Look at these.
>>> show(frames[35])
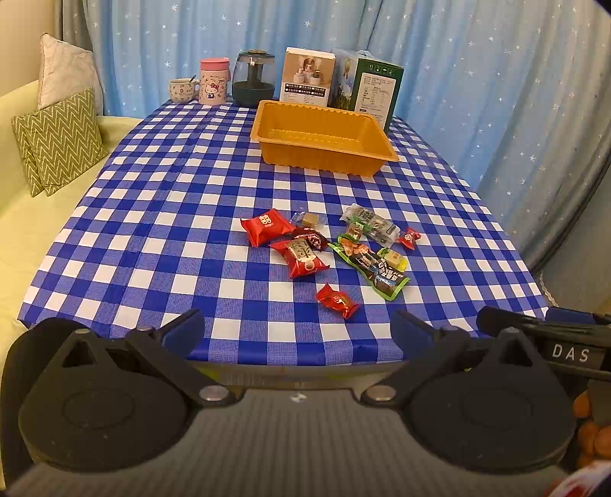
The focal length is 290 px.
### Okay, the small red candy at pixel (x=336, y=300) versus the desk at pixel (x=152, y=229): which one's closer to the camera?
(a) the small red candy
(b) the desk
a

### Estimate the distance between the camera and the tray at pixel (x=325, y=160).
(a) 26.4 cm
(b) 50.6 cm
b

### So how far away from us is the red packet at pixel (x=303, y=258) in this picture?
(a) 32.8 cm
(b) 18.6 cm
a

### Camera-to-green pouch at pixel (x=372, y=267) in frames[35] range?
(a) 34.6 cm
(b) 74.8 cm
a

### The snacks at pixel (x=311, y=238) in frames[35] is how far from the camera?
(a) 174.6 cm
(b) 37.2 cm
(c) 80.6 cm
b

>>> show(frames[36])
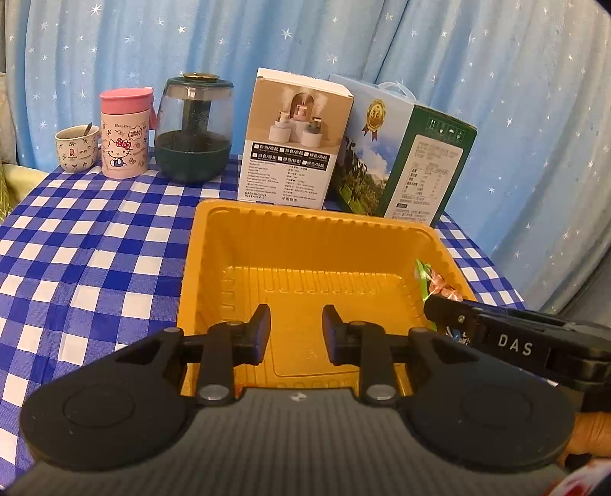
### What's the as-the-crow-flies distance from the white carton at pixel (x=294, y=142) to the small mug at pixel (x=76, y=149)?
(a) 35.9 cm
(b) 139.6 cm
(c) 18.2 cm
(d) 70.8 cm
a

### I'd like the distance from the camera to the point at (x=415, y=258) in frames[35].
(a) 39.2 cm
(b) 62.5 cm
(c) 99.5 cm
a

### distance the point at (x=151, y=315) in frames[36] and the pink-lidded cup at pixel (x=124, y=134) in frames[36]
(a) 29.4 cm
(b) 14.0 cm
a

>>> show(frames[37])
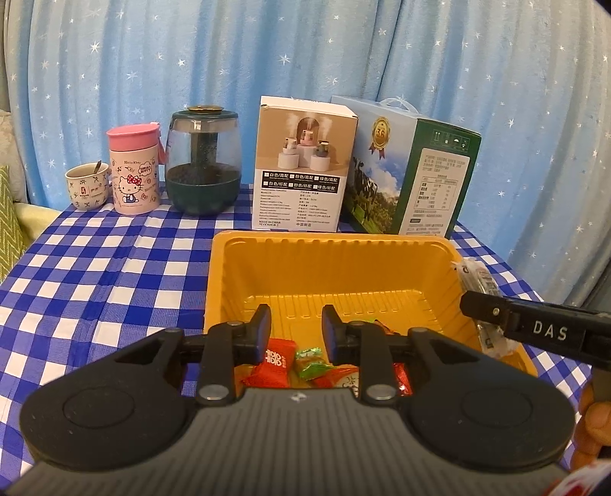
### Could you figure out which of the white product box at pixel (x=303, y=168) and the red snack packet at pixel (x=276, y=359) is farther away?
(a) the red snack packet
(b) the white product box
b

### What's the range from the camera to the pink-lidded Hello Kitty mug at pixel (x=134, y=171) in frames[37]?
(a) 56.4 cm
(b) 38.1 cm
b

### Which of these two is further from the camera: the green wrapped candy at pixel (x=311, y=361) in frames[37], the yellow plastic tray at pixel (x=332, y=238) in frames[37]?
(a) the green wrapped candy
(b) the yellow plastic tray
b

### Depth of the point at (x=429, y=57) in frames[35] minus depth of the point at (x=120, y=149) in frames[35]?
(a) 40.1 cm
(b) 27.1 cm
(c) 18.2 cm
b

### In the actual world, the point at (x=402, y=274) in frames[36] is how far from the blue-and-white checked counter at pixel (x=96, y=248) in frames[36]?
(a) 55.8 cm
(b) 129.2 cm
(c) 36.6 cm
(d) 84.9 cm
c

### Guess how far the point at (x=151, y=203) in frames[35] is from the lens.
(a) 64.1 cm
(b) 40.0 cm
b

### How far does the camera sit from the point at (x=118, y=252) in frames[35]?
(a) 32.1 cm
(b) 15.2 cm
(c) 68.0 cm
a

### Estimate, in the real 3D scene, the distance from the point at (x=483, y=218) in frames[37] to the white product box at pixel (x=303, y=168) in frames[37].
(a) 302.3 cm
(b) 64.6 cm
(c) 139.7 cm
b

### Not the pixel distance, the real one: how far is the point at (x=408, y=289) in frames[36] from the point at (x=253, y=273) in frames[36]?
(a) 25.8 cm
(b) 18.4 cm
b

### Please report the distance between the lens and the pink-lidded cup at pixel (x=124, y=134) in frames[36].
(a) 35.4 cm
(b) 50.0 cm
a

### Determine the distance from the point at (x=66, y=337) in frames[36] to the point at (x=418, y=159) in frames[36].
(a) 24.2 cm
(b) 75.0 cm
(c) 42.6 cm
c

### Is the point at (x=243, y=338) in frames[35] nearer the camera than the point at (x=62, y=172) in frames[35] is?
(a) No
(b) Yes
b

